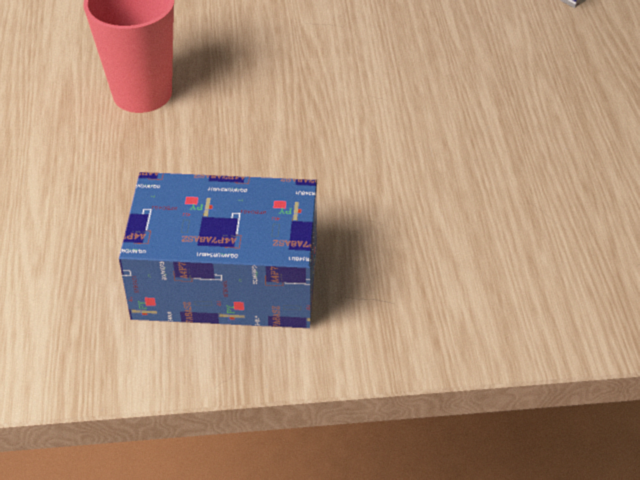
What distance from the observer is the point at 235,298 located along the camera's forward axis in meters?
0.700

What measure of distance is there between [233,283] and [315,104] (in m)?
0.227

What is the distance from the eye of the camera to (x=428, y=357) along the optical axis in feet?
2.310

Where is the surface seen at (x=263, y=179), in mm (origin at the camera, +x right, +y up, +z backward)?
(-36, 39, -724)

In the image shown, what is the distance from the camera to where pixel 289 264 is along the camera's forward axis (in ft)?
2.214

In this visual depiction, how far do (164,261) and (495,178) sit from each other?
26.6cm

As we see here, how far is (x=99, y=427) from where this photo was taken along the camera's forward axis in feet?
2.230

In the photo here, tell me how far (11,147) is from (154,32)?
14.0 centimetres

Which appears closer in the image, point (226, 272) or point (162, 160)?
point (226, 272)

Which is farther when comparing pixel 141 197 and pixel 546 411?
pixel 546 411

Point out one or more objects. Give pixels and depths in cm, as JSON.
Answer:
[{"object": "box", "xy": [221, 250], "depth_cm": 68.2}]

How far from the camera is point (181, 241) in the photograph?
687 mm

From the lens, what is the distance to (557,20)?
3.089ft

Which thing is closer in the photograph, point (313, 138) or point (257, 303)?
point (257, 303)

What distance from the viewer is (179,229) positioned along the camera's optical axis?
694 millimetres

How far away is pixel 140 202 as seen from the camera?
0.709 metres

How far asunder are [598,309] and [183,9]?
0.440m

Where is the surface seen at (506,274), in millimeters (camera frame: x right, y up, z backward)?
(125, -23, -751)
